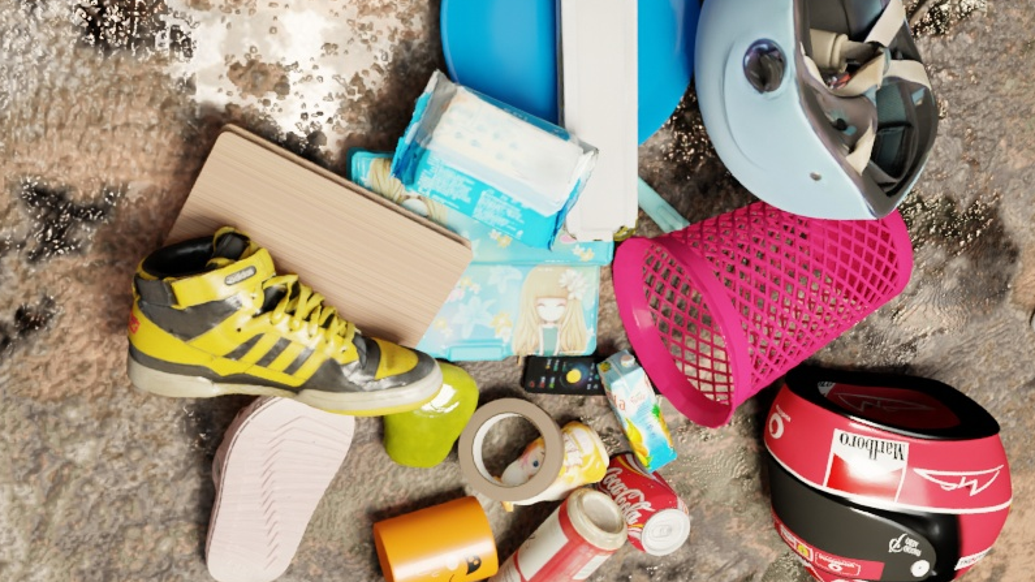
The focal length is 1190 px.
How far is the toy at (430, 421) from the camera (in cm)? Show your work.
Edge pixels: (392, 459), (473, 378)
True size across the line of sight ≈ 10.2 cm
Size in pixels = √((473 − 392)² + (459 − 378)²) = 115 px
Depth = focal length × true size / size in pixels = 1190 × 10.2 / 115 = 105.5 cm
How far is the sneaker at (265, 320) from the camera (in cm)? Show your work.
Edge pixels: (127, 333), (440, 367)
True size across the line of sight ≈ 23.7 cm
Size in pixels = √((440 − 127)² + (367 − 333)²) = 315 px
Depth = focal length × true size / size in pixels = 1190 × 23.7 / 315 = 89.5 cm
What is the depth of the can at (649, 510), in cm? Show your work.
Edge pixels: (616, 454), (673, 552)
True size across the line of sight ≈ 11.1 cm
Size in pixels = √((673 − 616)² + (552 − 454)²) = 113 px
Depth = focal length × true size / size in pixels = 1190 × 11.1 / 113 = 116.9 cm
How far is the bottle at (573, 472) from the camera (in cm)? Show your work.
Edge pixels: (502, 503), (608, 454)
True size across the line of sight ≈ 11.1 cm
Size in pixels = √((608 − 502)² + (503 − 454)²) = 117 px
Depth = focal length × true size / size in pixels = 1190 × 11.1 / 117 = 112.9 cm
